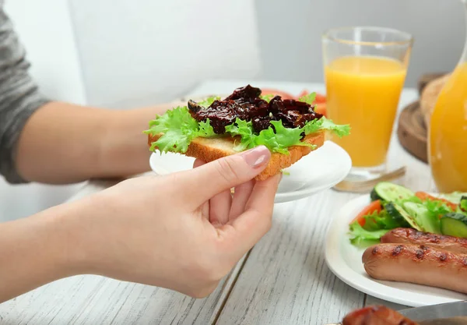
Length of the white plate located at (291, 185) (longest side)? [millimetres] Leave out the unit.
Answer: 148
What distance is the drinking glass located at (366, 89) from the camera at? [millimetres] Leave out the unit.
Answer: 699
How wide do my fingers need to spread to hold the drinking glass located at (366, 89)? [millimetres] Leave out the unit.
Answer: 67
